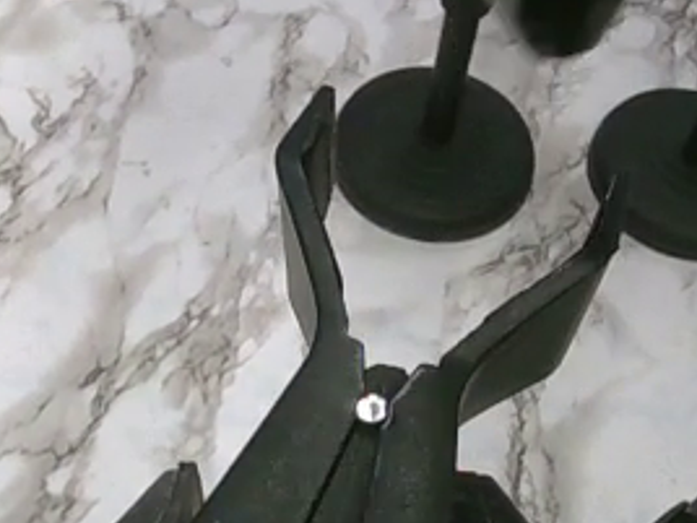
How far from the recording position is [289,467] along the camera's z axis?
0.122m

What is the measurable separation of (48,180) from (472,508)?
0.451 m

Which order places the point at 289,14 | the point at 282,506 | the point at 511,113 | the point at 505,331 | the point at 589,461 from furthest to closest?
1. the point at 289,14
2. the point at 511,113
3. the point at 589,461
4. the point at 505,331
5. the point at 282,506

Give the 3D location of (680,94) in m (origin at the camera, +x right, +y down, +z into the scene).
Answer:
(0.187, -0.093, 0.580)

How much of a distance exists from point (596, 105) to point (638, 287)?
0.405 feet

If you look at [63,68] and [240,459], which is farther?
[63,68]

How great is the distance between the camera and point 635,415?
1.583ft

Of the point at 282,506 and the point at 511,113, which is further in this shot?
the point at 511,113

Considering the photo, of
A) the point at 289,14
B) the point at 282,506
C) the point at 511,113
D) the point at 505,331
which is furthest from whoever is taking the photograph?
the point at 289,14

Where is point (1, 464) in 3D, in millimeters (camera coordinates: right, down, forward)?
(-153, 90, 446)

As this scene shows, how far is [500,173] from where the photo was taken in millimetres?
542

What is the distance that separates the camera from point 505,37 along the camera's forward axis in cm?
61.9

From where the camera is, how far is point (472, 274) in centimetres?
52.1

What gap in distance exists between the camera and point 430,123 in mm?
533

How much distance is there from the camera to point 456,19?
47.1 centimetres

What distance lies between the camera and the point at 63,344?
0.482m

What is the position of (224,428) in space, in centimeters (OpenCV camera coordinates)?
(-5.6, 7.6, 46.4)

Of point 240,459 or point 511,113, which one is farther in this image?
point 511,113

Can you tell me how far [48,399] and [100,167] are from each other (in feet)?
0.443

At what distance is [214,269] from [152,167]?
7.2 cm

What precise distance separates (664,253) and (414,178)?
0.138m

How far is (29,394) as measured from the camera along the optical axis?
46.6 centimetres

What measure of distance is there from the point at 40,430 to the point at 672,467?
0.959 feet
